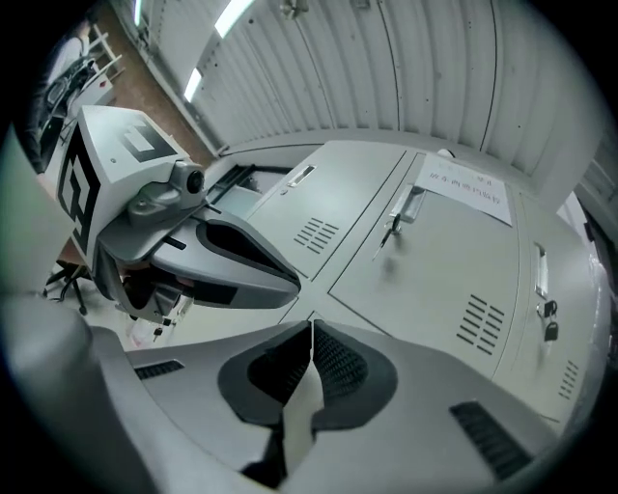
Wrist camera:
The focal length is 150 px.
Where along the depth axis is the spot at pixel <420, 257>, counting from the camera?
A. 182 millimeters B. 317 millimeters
A.
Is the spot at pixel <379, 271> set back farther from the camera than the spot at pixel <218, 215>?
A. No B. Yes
B.
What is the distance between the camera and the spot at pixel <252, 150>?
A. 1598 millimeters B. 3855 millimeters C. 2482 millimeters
C.
